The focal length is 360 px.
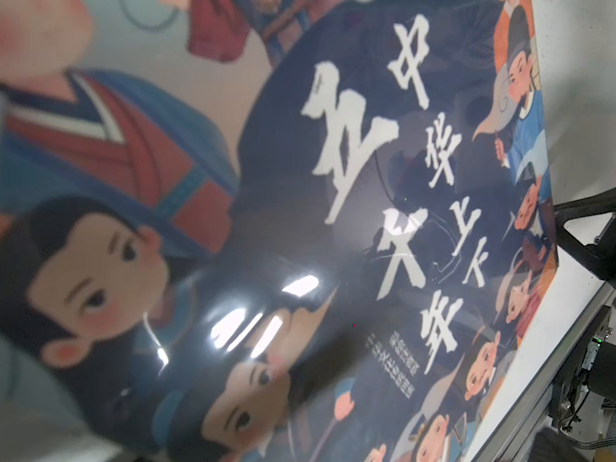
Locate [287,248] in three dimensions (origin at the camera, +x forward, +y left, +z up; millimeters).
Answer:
(80, 4, -4)

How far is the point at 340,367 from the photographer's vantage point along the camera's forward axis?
0.320 ft

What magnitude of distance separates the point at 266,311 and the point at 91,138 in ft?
0.141

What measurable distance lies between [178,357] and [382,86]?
72 mm

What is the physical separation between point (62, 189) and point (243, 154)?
0.090ft

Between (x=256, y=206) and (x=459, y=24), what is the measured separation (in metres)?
0.080

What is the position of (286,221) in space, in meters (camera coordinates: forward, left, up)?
(0.079, 0.004, 0.002)

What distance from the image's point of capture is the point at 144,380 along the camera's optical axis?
68mm

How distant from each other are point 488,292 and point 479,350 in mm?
27

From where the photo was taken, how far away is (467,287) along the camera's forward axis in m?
0.136

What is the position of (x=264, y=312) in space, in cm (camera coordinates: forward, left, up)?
(7.9, 0.9, -1.7)

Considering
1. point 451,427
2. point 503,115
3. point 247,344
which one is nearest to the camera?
point 247,344

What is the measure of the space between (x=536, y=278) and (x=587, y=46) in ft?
0.564

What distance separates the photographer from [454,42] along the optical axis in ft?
0.333

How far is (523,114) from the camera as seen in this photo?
136 mm

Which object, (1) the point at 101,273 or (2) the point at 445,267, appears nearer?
(1) the point at 101,273

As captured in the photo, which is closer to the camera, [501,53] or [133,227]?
[133,227]

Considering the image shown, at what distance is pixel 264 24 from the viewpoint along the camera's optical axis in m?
0.068

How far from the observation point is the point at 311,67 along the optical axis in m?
0.075

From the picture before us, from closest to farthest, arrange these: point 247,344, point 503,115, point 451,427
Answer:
point 247,344
point 503,115
point 451,427

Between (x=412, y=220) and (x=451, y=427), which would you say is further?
(x=451, y=427)

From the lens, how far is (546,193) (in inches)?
6.58

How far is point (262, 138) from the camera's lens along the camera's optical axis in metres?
0.071
